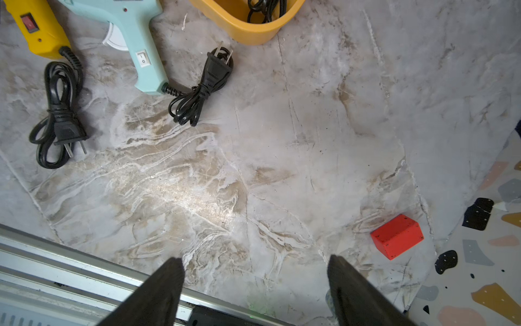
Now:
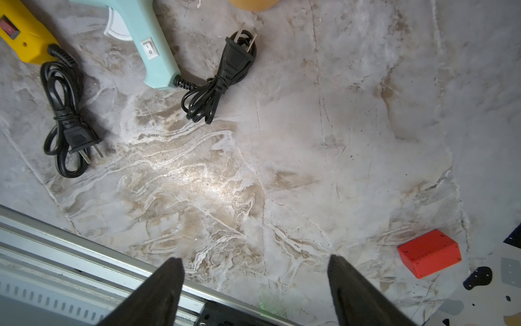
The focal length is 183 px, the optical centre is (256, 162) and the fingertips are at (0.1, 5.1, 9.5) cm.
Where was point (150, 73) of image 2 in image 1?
[141, 79]
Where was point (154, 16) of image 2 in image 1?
[149, 32]
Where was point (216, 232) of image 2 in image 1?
[202, 230]
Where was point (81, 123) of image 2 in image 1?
[73, 119]
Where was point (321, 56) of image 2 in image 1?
[287, 68]
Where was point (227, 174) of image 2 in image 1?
[211, 173]
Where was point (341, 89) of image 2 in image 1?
[306, 94]
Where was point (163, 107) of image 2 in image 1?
[151, 114]
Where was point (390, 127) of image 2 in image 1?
[349, 124]
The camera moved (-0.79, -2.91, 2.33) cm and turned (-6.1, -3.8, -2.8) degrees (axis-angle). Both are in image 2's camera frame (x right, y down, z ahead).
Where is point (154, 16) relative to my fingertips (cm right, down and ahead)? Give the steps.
Match in image 1: (149, 32)
Lens distortion: small, but non-square pixels can throw off triangulation
Depth ≈ 16.2 cm
Right of the camera ≈ -9.1 cm
Down from the camera ≈ -12.1 cm
Offset = (right, down, depth) − fingertips = (-9.1, -12.1, 16.2) − (0.1, 5.1, 9.5) = (-9.2, -17.2, 6.7) cm
Is that point where the fingertips would close? no
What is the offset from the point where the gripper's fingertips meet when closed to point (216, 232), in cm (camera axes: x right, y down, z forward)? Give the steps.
Match in image 1: (202, 230)
Lens distortion: small
Corrected for the turn = (202, 230) rotated by (6.1, 3.8, 2.8) degrees = (214, 205)
Parallax in y = 205 − 232 = -27 px
Pixels from centre = 205 − 162 = 43 px
Depth = (focal length × move down − pixels from centre × move ahead) ÷ parallax = (183 × (-2.91) − 43 × 2.33) ÷ (-27) = (-532.53 − 100.19) ÷ (-27) = -632.72 ÷ (-27) = 23.4 cm
Right of the camera ≈ -5.2 cm
Down from the camera ≈ 8.3 cm
Offset = (right, down, depth) − fingertips = (-5.2, 8.3, 23.4) − (0.1, 5.1, 9.5) = (-5.3, 3.2, 13.9) cm
Is that point where the fingertips would close? no
